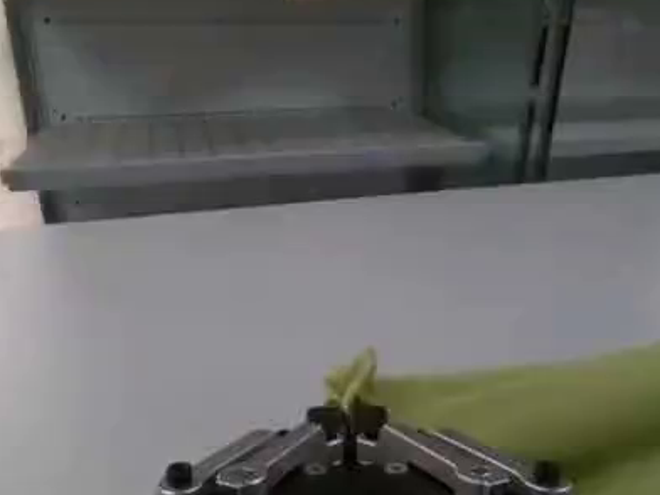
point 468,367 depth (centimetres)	32
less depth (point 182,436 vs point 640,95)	point 182,436
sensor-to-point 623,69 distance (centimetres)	161
